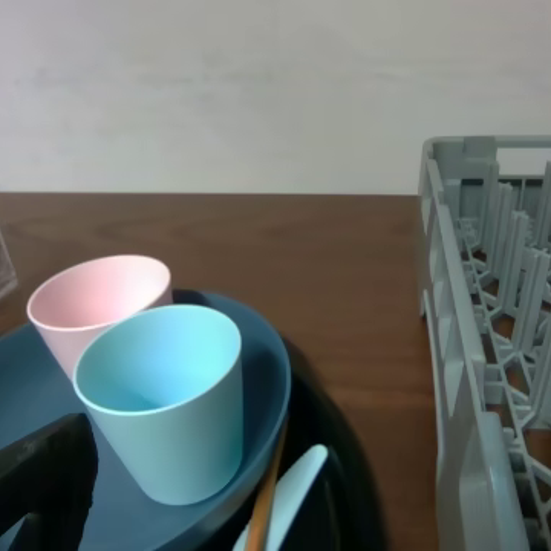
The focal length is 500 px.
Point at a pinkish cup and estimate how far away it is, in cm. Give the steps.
Pixel: (104, 290)
Endpoints: (44, 340), (151, 258)
Size in the image = sqrt((151 - 44)**2 + (340 - 258)**2) = 135 px
Physical size ~ 7.5 cm
Distance from the camera = focal length * physical size / size in the image = 500 * 7.5 / 135 = 27.8 cm
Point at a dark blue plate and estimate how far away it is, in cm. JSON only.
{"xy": [3, 395], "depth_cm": 29.5}
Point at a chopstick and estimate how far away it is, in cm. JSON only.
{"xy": [265, 498], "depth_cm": 23.6}
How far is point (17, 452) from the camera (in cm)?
7.5
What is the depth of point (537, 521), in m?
0.157
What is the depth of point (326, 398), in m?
0.307
